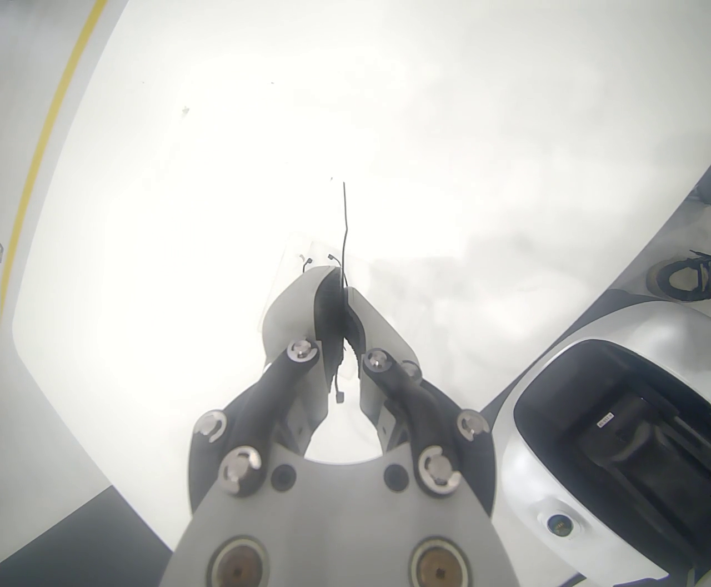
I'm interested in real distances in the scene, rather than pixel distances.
Q1. how far point (235, 264) from point (108, 308)
A1. 216 mm.

Q2. Could you estimate how far point (151, 278) is from the camera?
A2. 310 mm.

Q3. I wonder if point (424, 19) is further away from the camera than point (108, 308). Yes or no?
A3. No.

Q4. Point (181, 199) closer than point (135, 541)? Yes or no?
A4. Yes.

Q5. I want to know how far point (455, 97) is from the camera.
A5. 204 mm.

